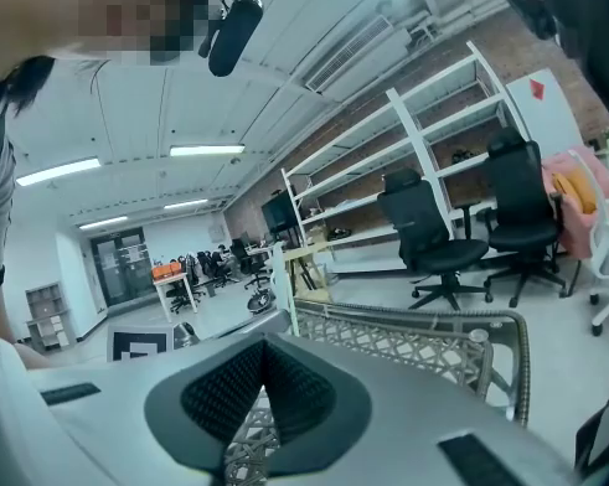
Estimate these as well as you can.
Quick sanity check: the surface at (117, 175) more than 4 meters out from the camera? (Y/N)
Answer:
N
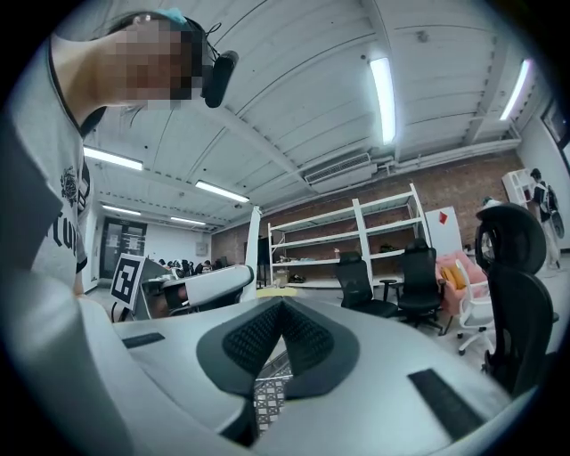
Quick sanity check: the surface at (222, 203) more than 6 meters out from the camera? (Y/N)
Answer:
N
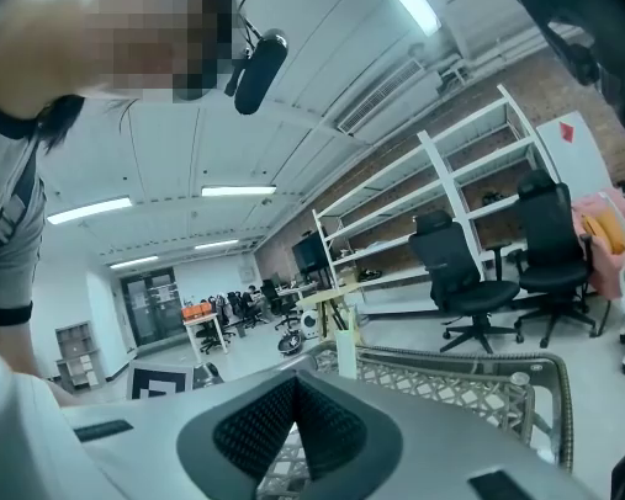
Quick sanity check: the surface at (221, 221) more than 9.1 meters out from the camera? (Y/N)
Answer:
N
